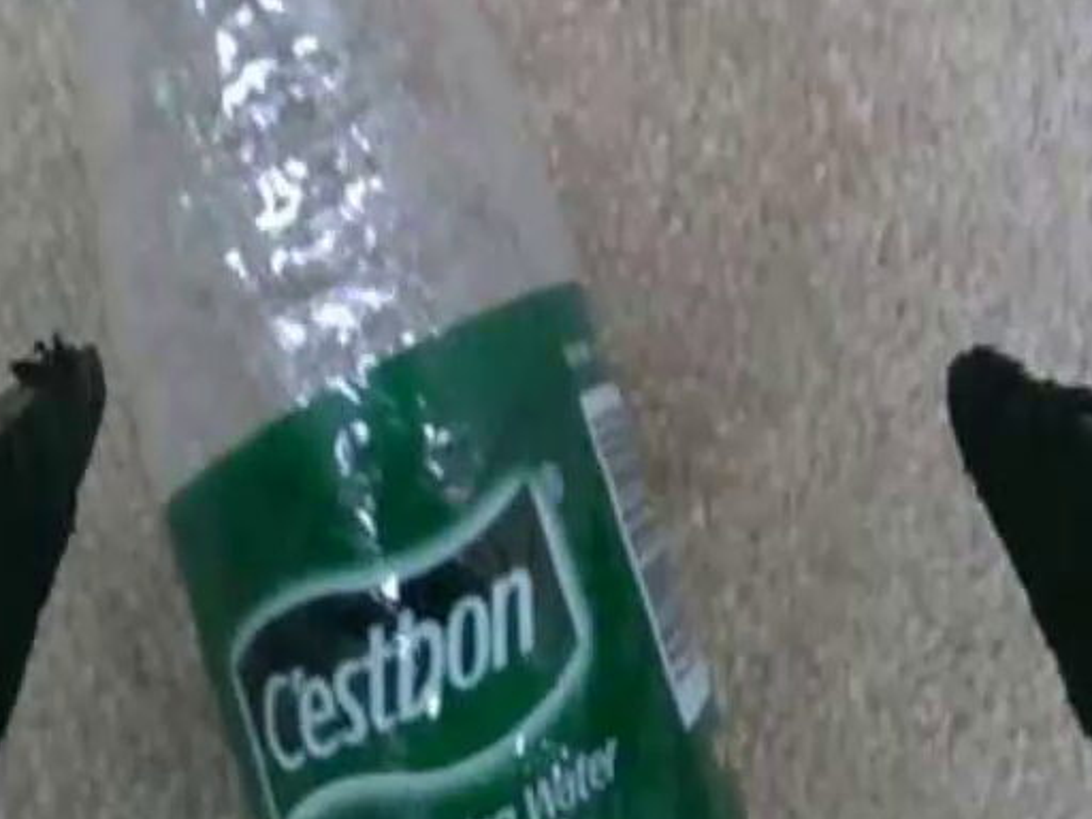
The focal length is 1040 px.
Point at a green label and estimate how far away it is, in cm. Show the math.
Position in the image: (468, 700)
Edge pixels: (239, 755), (675, 617)
Span in pixels = √((675 − 239)² + (755 − 617)²) = 457 px
Physical span ≈ 5.5 cm
Depth = focal length × physical span / span in pixels = 1040 × 5.5 / 457 = 12.5 cm
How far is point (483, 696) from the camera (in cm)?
11.8
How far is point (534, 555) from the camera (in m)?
0.121
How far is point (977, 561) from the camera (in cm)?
18.0
